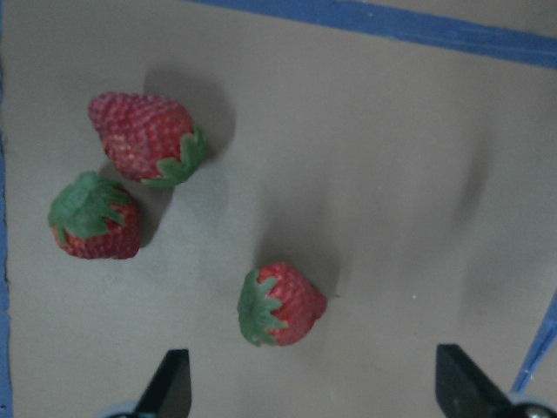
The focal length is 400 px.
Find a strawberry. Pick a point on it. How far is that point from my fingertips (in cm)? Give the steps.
Where the fingertips would meet: pixel (310, 356), depth: about 16.0 cm
Strawberry: pixel (281, 305), depth: about 14.7 cm
Ahead = object depth - fingertip depth = 14.7 - 16.0 = -1.3 cm
Right of the fingertips: about -1.2 cm
Down from the fingertips: about -2.3 cm
Straight-line distance = sqrt(ahead^2 + right^2 + down^2) = sqrt((-1.3)^2 + (-1.2)^2 + (-2.3)^2) = 2.9 cm
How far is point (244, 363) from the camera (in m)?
0.187
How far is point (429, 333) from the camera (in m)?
0.176
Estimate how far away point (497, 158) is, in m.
0.151
